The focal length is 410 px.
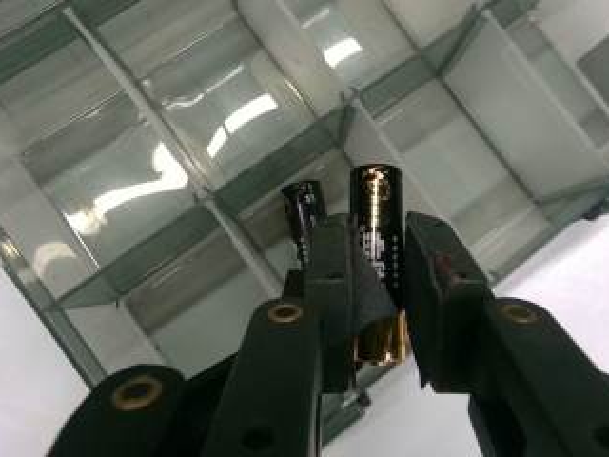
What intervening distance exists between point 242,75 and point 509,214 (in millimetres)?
113

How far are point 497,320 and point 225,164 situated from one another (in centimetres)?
11.1

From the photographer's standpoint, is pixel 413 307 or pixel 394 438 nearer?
pixel 413 307

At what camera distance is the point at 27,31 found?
11.2 cm

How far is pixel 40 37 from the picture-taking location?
0.376ft

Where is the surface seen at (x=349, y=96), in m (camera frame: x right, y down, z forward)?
(0.013, -0.037, 0.114)

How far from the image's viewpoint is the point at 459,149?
0.15m

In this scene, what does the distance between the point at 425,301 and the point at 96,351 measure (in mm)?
88

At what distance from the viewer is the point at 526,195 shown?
0.15m

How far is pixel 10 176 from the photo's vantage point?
15.2cm

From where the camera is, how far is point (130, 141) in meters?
0.15

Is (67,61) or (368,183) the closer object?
(368,183)

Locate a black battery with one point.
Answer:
(375, 200)

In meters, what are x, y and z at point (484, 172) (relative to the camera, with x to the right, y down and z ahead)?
(0.068, -0.021, 0.152)

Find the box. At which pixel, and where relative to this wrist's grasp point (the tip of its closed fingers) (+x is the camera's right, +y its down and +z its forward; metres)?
(19, 277), offset (-0.090, 0.005, -0.004)

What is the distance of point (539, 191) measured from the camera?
0.474 feet

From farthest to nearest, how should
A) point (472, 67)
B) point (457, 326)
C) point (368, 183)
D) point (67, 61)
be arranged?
point (67, 61)
point (472, 67)
point (368, 183)
point (457, 326)

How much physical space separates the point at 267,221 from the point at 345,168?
0.03 m

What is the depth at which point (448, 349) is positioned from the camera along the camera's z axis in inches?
2.80
